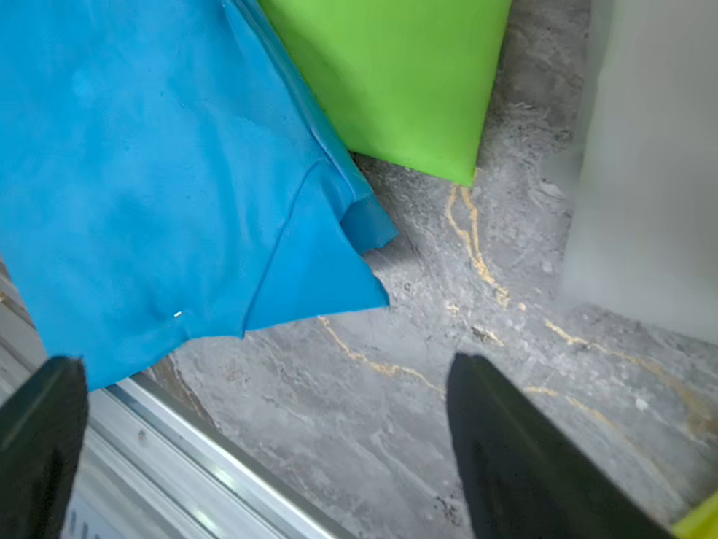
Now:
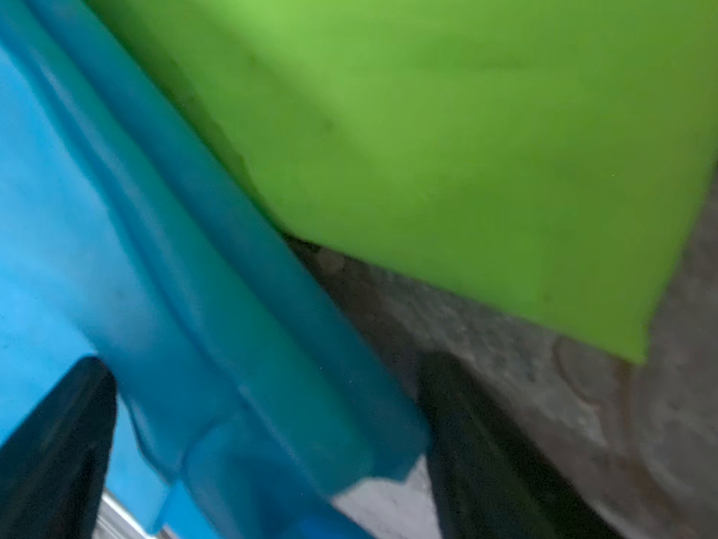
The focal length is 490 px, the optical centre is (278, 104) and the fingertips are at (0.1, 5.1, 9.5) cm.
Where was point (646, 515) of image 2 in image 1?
[486, 289]
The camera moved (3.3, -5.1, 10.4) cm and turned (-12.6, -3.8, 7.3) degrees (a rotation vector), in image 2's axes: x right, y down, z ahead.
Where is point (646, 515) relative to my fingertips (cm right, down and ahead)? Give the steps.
Match in image 1: (486, 289)
Lens distortion: small
Without the rotation = (486, 289) rotated by (12.6, 3.8, -7.3) degrees = (529, 149)
Parallax in y = 149 − 515 = -366 px
Pixels from centre = 149 − 104 = 45 px
Depth = (focal length × move down − pixels from centre × move ahead) ÷ parallax = (490 × (-5.1) − 45 × 10.4) ÷ (-366) = (-2499 − 468) ÷ (-366) = -2967 ÷ (-366) = 8.1 cm
Right of the camera ≈ 6.1 cm
Down from the camera ≈ 6.4 cm
Offset = (right, down, depth) − fingertips = (6.1, 6.4, 8.1) − (0.1, 5.1, 9.5) = (6.0, 1.3, -1.4) cm
Would the fingertips close on that exact spot? no
